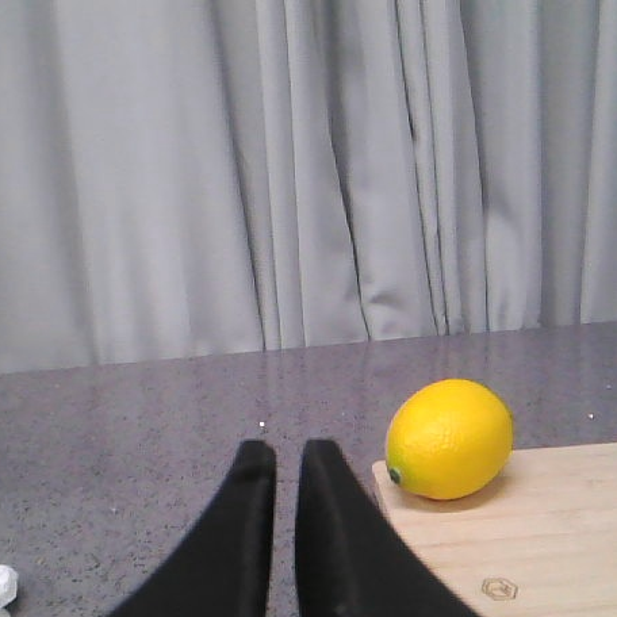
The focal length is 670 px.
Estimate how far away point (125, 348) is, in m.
0.770
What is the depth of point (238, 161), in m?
0.737
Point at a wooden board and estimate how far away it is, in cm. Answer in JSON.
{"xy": [587, 547], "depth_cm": 35.9}
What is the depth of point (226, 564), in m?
0.075
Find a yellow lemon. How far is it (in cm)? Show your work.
Location: (452, 429)
Edges: (387, 439), (512, 439)
Apparent size = 512 − 387 = 125 px
True size ≈ 7.4 cm
Distance from the camera = focal length × true size ÷ apparent size = 670 × 7.4 ÷ 125 = 39.7 cm
